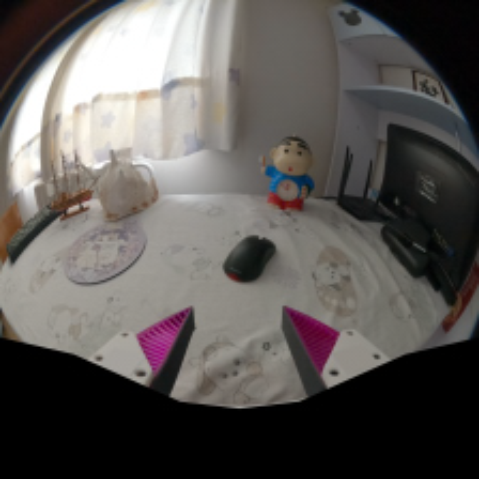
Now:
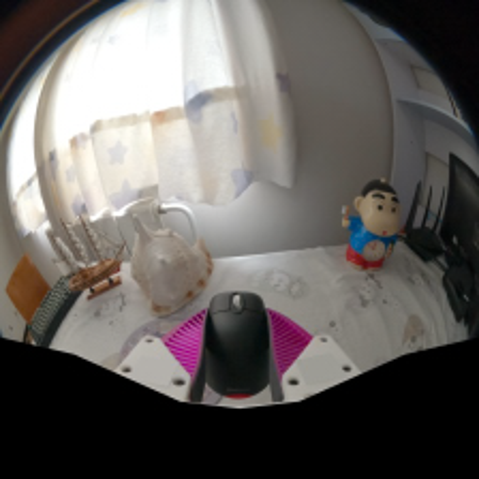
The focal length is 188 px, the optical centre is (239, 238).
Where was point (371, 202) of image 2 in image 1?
[280, 149]
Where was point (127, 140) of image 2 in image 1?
[117, 111]
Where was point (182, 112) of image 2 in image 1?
[159, 93]
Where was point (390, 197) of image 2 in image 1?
[296, 143]
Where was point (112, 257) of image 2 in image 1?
[87, 187]
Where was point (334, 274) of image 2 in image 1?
[251, 208]
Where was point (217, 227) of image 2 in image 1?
[171, 185]
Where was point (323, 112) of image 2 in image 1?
[267, 98]
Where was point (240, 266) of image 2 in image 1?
[177, 199]
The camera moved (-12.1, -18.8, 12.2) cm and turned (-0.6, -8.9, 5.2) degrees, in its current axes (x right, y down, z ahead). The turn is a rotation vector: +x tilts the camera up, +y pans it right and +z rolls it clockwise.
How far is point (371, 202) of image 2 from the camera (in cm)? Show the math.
Match in image 1: (280, 149)
Lens distortion: too large to triangulate
Depth by eye ≈ 32.3 cm
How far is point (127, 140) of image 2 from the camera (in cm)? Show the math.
Match in image 1: (117, 111)
Lens distortion: too large to triangulate
Depth by eye ≈ 49.2 cm
